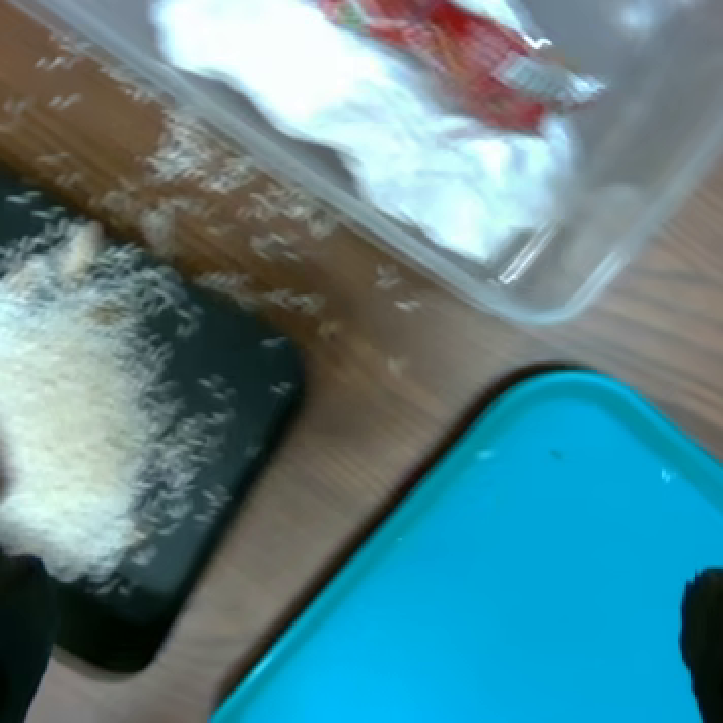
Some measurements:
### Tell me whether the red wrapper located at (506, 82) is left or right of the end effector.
Right, judging by the image.

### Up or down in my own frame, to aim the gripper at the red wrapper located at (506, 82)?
You'd move up.

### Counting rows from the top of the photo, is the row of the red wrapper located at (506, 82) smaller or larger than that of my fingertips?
The row number is smaller for the red wrapper located at (506, 82).

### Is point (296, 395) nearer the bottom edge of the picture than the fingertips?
No.

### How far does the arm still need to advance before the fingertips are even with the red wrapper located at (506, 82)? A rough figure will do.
About 0.22 m along the axis.

